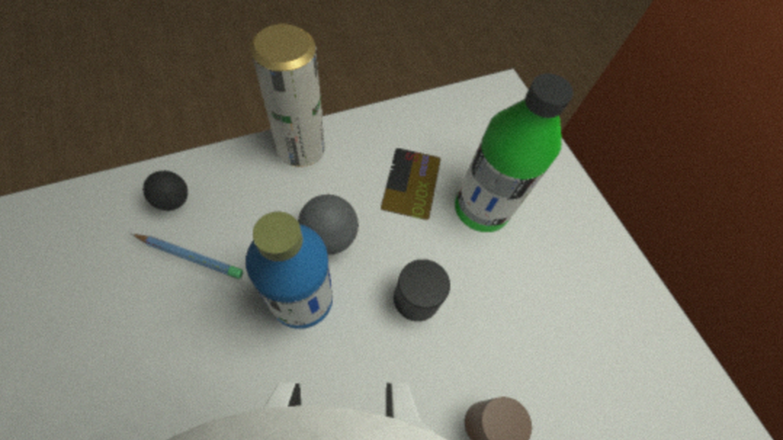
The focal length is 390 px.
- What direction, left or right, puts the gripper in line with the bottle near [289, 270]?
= left
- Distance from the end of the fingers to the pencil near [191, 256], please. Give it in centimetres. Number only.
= 31.5
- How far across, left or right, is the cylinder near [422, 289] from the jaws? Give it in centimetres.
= right 4.8
